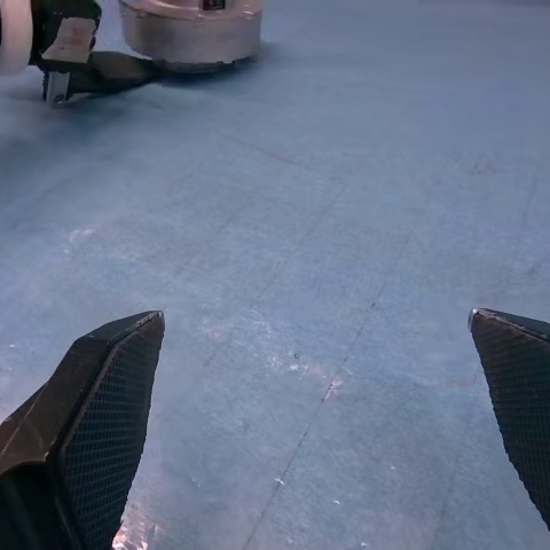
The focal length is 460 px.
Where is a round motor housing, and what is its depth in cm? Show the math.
Location: (188, 34)
Edges: (125, 36), (259, 36)
Size in the image = 259 - 125 = 134 px
Real size ≈ 9.3 cm
Distance = focal length × real size / size in the image = 460 × 9.3 / 134 = 31.9 cm
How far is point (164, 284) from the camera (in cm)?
17.5
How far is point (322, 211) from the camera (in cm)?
20.5
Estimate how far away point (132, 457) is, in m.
0.081
